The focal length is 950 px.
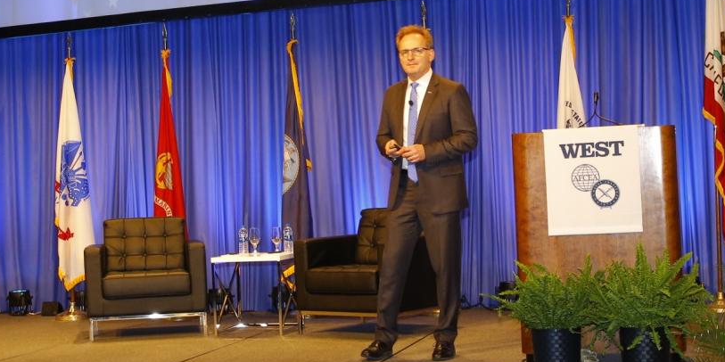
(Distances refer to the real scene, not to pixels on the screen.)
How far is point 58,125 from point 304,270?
3.39 m

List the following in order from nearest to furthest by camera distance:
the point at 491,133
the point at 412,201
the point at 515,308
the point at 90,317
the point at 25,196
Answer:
the point at 515,308 → the point at 412,201 → the point at 90,317 → the point at 491,133 → the point at 25,196

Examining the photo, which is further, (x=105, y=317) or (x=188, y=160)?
(x=188, y=160)

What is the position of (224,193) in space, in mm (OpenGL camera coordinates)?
(-1161, -109, -7997)

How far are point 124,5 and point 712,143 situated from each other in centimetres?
481

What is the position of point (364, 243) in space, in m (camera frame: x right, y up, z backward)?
(0.01, -0.44, -6.61)

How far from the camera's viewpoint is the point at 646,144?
13.0ft

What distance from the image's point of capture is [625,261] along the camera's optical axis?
3.93 metres

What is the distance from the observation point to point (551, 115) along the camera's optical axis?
715 cm

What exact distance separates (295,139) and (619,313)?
164 inches

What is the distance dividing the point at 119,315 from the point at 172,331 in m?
0.48

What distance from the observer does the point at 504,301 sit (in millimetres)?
3818

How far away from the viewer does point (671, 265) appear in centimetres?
365

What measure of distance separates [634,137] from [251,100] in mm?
4554

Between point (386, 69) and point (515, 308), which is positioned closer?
point (515, 308)

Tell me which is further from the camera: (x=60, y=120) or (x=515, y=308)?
(x=60, y=120)

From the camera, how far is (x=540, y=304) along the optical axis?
3.80 meters

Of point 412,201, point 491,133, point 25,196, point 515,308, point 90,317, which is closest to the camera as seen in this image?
point 515,308

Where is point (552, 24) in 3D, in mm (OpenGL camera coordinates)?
(1447, 1192, -7195)

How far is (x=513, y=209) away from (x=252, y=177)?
2.18 m

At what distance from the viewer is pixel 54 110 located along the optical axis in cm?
851

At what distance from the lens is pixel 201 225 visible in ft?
26.3

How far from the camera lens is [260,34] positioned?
7.95 meters
